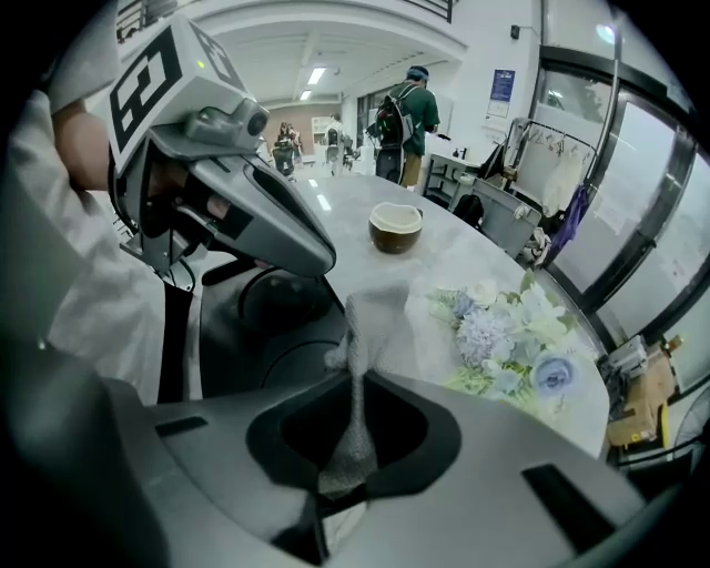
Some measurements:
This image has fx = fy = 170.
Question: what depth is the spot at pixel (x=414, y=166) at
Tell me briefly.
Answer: The spot at pixel (x=414, y=166) sits about 132.6 cm away.

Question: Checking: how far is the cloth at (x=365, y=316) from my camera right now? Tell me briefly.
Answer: 11.5 cm.

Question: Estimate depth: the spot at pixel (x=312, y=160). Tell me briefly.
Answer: 336.3 cm from the camera.

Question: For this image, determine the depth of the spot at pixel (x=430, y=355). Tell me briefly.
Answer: The camera is 19.1 cm from the spot at pixel (x=430, y=355).

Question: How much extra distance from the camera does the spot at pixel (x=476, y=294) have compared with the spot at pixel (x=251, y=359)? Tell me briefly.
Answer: Close to 6.5 cm.

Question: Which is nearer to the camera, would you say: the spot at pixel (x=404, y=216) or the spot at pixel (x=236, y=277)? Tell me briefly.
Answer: The spot at pixel (x=236, y=277) is closer.

